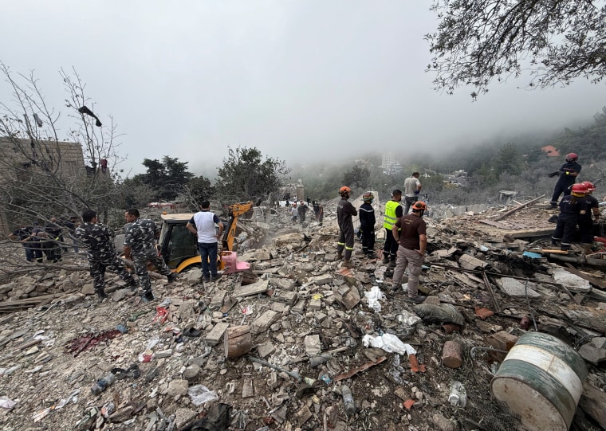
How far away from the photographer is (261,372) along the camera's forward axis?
2652mm

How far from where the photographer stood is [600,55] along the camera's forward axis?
350 centimetres

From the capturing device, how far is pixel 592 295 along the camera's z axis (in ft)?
12.7

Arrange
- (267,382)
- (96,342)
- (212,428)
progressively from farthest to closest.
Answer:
(96,342)
(267,382)
(212,428)

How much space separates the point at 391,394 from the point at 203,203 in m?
4.02

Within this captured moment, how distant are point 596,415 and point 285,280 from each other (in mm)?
3703

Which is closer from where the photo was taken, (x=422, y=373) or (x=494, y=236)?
(x=422, y=373)

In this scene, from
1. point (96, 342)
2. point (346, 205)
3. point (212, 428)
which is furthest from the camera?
point (346, 205)

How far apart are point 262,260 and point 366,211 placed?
2651 millimetres

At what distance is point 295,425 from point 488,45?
6.27 metres

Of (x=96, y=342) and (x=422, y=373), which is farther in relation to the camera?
(x=96, y=342)

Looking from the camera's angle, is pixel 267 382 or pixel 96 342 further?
pixel 96 342

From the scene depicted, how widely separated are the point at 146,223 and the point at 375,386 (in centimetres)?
420

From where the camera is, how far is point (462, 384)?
254 centimetres

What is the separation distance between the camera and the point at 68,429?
2.22 m

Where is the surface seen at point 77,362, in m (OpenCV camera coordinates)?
(-2.86, 1.86, 2.98)

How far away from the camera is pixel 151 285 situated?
4.46 m

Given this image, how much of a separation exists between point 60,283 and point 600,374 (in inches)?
394

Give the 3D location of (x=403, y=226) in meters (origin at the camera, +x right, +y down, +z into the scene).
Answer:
(1.60, 0.18, 3.76)

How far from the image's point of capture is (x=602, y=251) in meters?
4.95

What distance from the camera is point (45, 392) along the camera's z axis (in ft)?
8.50

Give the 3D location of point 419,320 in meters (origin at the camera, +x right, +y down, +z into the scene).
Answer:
(1.61, 1.45, 3.23)

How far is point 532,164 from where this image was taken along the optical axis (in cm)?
3278
